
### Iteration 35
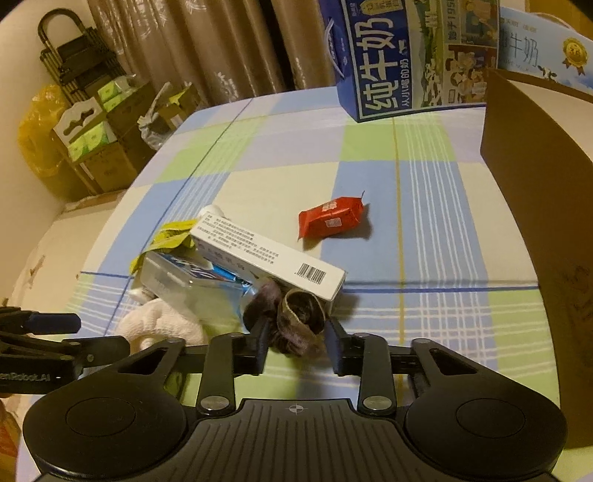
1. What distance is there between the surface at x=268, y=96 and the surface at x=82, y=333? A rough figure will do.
Somewhere around 53 centimeters.

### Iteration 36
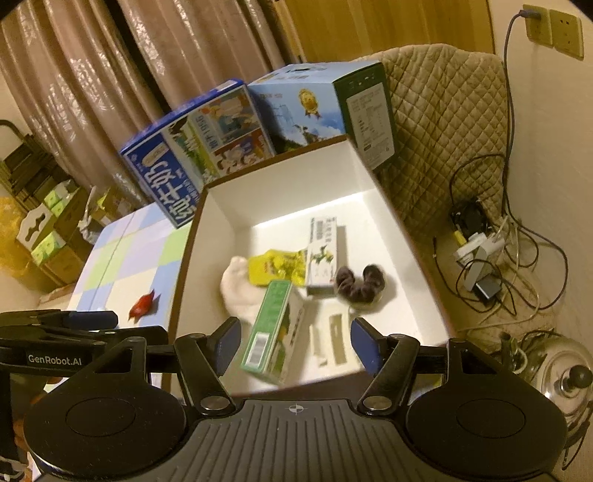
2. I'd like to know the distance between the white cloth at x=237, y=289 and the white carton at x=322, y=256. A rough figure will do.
12 centimeters
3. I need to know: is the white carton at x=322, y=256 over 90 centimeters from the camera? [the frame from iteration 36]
No
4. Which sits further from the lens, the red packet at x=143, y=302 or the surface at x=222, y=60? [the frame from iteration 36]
My answer is the surface at x=222, y=60.
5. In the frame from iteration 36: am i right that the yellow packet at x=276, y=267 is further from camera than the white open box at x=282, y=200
No
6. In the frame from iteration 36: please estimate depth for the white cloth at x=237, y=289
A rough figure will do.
Around 36 centimeters.
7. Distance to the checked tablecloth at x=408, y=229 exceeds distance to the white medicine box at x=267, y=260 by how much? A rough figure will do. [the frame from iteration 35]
Looks like 4 centimeters.
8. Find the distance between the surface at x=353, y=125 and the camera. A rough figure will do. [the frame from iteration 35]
37 centimeters from the camera.
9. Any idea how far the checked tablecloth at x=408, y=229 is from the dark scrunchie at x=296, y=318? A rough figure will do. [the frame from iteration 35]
Just about 15 centimeters.
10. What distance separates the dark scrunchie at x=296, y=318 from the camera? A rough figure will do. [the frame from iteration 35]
It's about 14 centimeters away.
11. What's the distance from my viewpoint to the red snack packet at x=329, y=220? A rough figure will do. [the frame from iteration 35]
Roughly 24 centimeters.
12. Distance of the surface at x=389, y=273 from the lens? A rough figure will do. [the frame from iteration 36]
35 centimeters from the camera.
